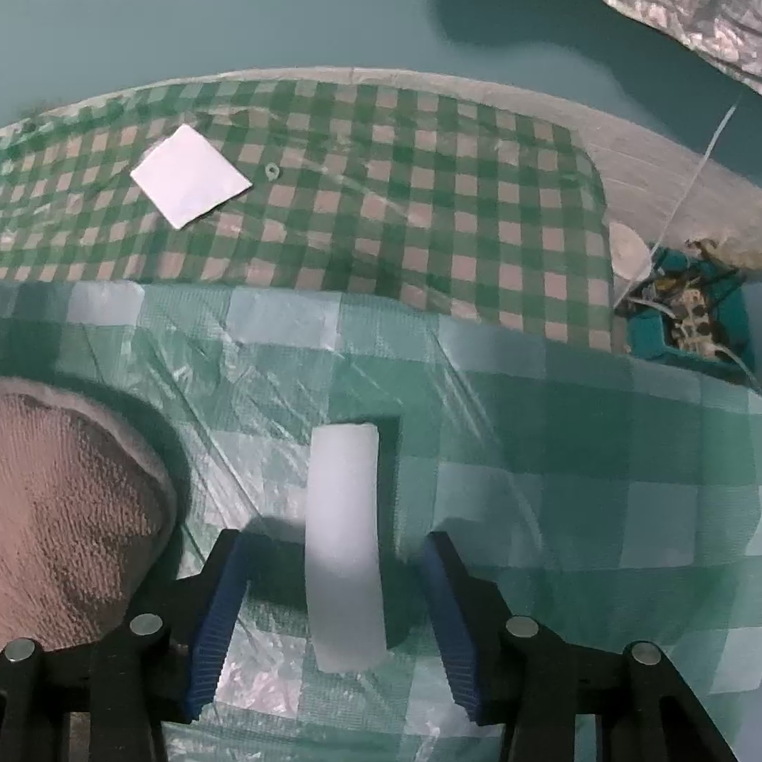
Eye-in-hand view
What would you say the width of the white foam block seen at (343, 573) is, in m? Approx. 0.020 m
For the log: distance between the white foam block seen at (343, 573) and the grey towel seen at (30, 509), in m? Approx. 0.090 m
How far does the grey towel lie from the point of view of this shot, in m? Approx. 0.101 m
